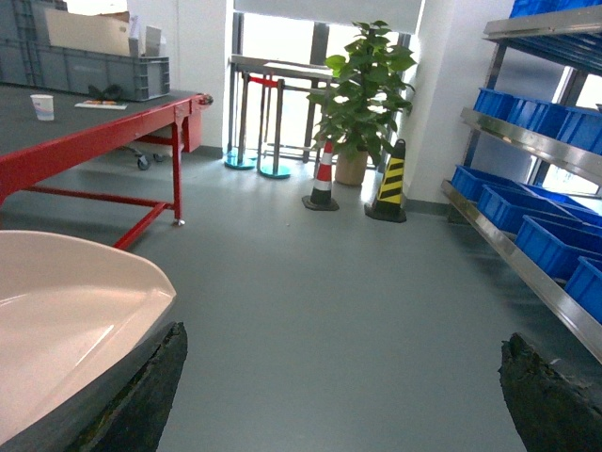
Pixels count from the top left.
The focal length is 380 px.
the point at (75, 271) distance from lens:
31.6cm
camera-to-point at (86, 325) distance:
29.1cm
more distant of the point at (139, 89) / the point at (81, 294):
The point at (139, 89)
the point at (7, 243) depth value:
30.1cm
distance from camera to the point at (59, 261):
31.4cm
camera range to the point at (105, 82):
202.6cm
